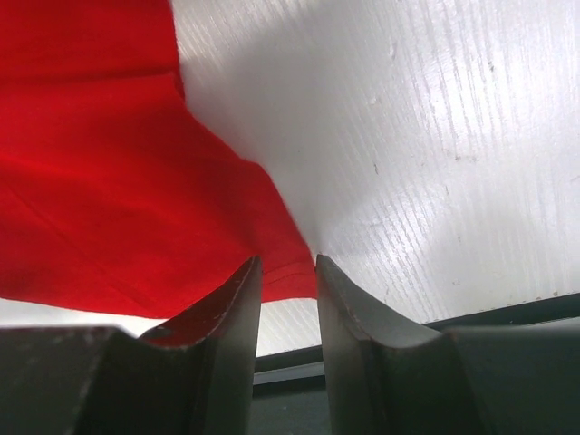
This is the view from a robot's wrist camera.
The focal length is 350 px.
Does reaching the red cloth seen at <131, 212> mean moving the hand left or right?
A: left B: right
=> A
In this picture, how far from the camera is the red cloth seen at <131, 212>?
A: 10cm B: 15cm
=> B
